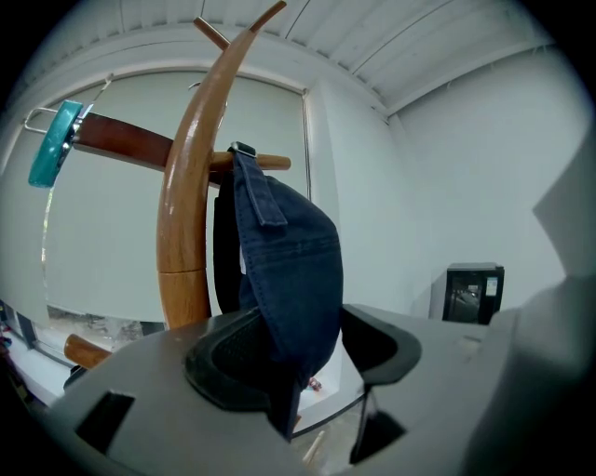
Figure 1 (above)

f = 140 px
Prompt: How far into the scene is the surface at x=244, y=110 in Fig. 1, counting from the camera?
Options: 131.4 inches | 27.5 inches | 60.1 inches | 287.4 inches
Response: 27.5 inches

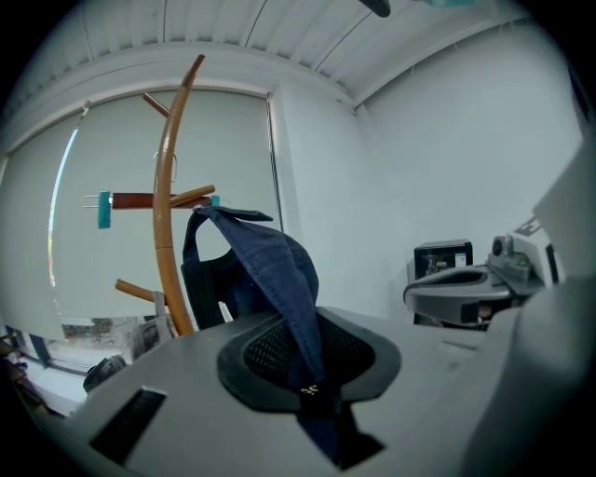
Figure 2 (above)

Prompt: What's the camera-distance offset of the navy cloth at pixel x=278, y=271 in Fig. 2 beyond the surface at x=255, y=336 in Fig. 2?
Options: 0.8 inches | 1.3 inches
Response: 1.3 inches

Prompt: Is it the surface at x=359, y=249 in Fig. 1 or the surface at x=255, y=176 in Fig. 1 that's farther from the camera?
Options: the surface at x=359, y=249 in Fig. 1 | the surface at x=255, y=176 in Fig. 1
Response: the surface at x=359, y=249 in Fig. 1

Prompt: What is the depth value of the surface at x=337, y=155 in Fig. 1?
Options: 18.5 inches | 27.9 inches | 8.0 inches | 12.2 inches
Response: 27.9 inches

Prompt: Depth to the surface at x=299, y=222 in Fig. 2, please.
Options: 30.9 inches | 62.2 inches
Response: 30.9 inches

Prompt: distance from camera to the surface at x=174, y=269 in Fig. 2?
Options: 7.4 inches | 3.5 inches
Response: 7.4 inches

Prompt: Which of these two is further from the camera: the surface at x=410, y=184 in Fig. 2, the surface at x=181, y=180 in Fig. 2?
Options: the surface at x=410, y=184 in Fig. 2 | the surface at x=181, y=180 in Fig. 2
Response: the surface at x=410, y=184 in Fig. 2

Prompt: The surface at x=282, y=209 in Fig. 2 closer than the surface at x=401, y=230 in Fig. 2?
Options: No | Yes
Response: Yes

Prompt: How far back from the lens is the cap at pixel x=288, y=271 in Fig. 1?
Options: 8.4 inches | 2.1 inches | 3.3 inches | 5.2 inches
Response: 3.3 inches

